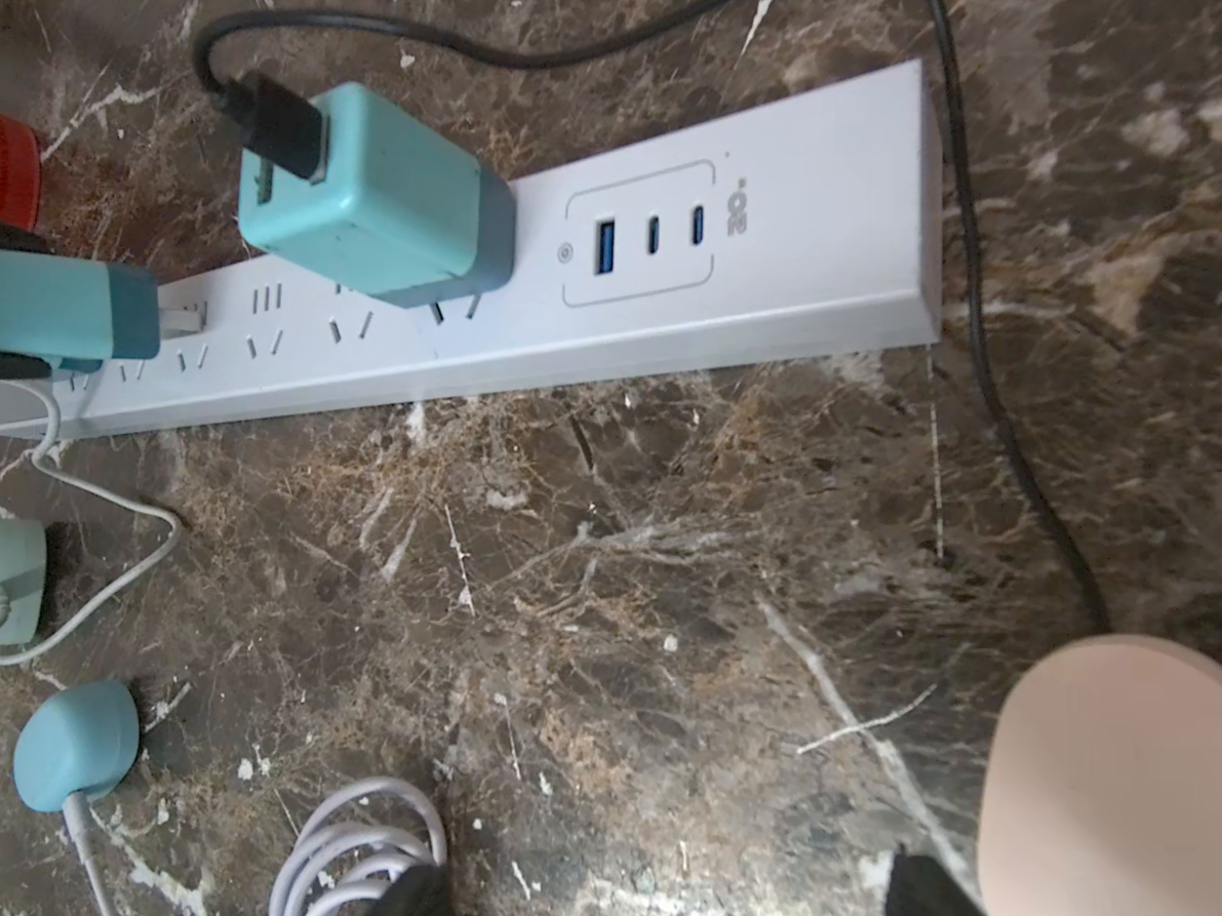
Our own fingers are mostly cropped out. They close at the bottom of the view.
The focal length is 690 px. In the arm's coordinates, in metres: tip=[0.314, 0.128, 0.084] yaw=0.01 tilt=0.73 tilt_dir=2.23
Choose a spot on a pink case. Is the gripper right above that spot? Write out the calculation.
Pink case: pixel (1135, 844)
Where the gripper would land: (825, 769)
Gap right in the picture ≈ 0.057 m
Gap up in the picture ≈ 0.002 m
Picture right, in the arm's axes = (cos(yaw), sin(yaw)) = (cos(0.01), sin(0.01)) = (1.000, 0.010)
Picture up, in the arm's axes = (-sin(yaw), cos(yaw)) = (-0.010, 1.000)
Move = gap right × picture right + gap up × picture up = 0.057 × (1.000, 0.010) + 0.002 × (-0.010, 1.000) = (0.057, 0.003) m
Target = tip + move = (0.314, 0.128) + (0.057, 0.003) = (0.371, 0.131) m
Length of the move = √(0.057² + 0.003²) = 0.057 m
Lined up (within 0.02 m)? 0.057 ≥ 0.02, so no
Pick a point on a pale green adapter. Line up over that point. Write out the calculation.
Pale green adapter: pixel (1, 583)
Where the gripper would land: (825, 769)
Gap right in the picture ≈ -0.393 m
Gap up in the picture ≈ 0.036 m
Picture right, in the arm's axes = (cos(yaw), sin(yaw)) = (cos(0.01), sin(0.01)) = (1.000, 0.010)
Picture up, in the arm's axes = (-sin(yaw), cos(yaw)) = (-0.010, 1.000)
Move = gap right × picture right + gap up × picture up = -0.393 × (1.000, 0.010) + 0.036 × (-0.010, 1.000) = (-0.393, 0.032) m
Target = tip + move = (0.314, 0.128) + (-0.393, 0.032) = (-0.079, 0.160) m
Length of the move = √((-0.393)² + 0.032²) = 0.394 m
Lined up before moving (within 0.02 m)? 0.394 ≥ 0.02, so no
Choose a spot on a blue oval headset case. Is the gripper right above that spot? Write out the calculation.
Blue oval headset case: pixel (73, 742)
Where the gripper would land: (825, 769)
Gap right in the picture ≈ -0.305 m
Gap up in the picture ≈ -0.023 m, after correcting for the viewing angle (in raw pixels, the point is above the landing spot)
Picture right, in the arm's axes = (cos(yaw), sin(yaw)) = (cos(0.01), sin(0.01)) = (1.000, 0.010)
Picture up, in the arm's axes = (-sin(yaw), cos(yaw)) = (-0.010, 1.000)
Move = gap right × picture right + gap up × picture up = -0.305 × (1.000, 0.010) + (-0.023) × (-0.010, 1.000) = (-0.305, -0.026) m
Target = tip + move = (0.314, 0.128) + (-0.305, -0.026) = (0.009, 0.102) m
Length of the move = √((-0.305)² + (-0.026)²) = 0.306 m
Lined up (within 0.02 m)? 0.306 ≥ 0.02, so no
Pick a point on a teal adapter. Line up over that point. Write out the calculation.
Teal adapter: pixel (57, 316)
Where the gripper would land: (825, 769)
Gap right in the picture ≈ -0.200 m
Gap up in the picture ≈ 0.110 m
Picture right, in the arm's axes = (cos(yaw), sin(yaw)) = (cos(0.01), sin(0.01)) = (1.000, 0.010)
Picture up, in the arm's axes = (-sin(yaw), cos(yaw)) = (-0.010, 1.000)
Move = gap right × picture right + gap up × picture up = -0.200 × (1.000, 0.010) + 0.110 × (-0.010, 1.000) = (-0.201, 0.108) m
Target = tip + move = (0.314, 0.128) + (-0.201, 0.108) = (0.113, 0.236) m
Length of the move = √((-0.201)² + 0.108²) = 0.228 m
Lined up before moving (within 0.02 m)? 0.228 ≥ 0.02, so no
